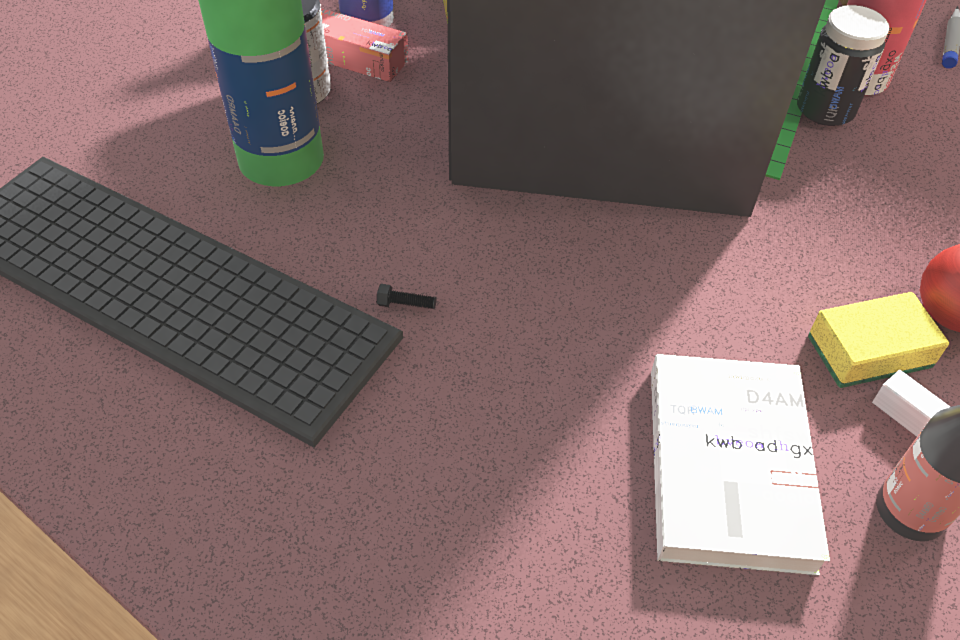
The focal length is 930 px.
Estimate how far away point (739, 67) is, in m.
0.79
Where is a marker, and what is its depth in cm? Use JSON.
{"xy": [952, 41], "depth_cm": 108.8}
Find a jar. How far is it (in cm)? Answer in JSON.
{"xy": [842, 65], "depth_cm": 94.4}
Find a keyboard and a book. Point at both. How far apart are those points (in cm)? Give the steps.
Keyboard: at (189, 300), depth ≈ 82.0 cm
Book: at (734, 466), depth ≈ 71.6 cm
Difference across the image ≈ 47.0 cm
Depth difference = 82.0 − 71.6 = 10.4 cm
Distance = √(difference across the image² + depth difference²) = √(47.0² + 10.4²) = 48.1 cm
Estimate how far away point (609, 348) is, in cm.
81.7
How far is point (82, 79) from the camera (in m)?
1.04
